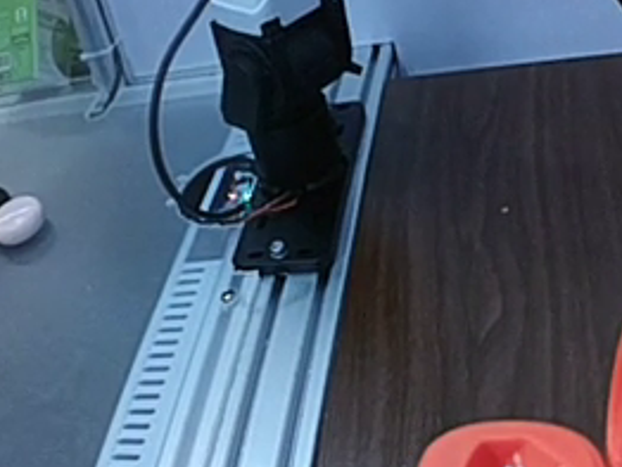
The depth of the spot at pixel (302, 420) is 43 cm.
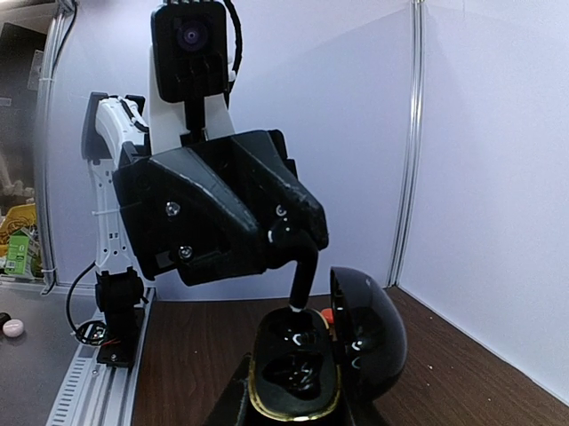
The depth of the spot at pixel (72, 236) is 62 cm.
